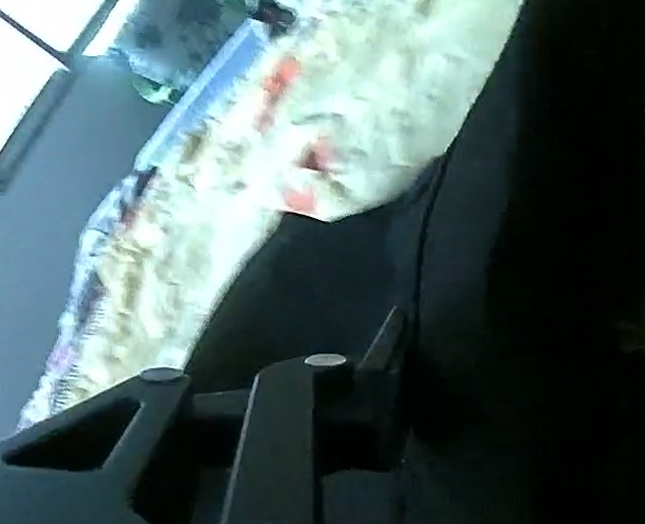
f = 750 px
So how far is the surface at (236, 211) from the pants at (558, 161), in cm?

60.5 cm.

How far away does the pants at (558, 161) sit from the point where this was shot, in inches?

4.1 in.

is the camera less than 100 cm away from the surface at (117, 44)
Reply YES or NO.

NO.

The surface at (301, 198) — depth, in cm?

53.9 cm.

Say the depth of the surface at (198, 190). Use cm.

94.4 cm.

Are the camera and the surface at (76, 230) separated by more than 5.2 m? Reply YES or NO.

NO.

